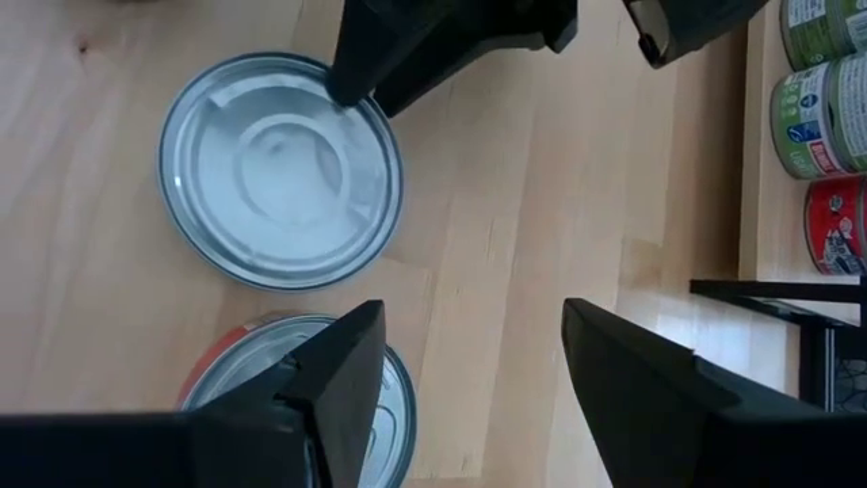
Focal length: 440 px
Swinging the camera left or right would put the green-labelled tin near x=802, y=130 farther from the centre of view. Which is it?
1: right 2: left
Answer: 2
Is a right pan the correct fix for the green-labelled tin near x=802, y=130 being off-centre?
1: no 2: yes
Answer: 2
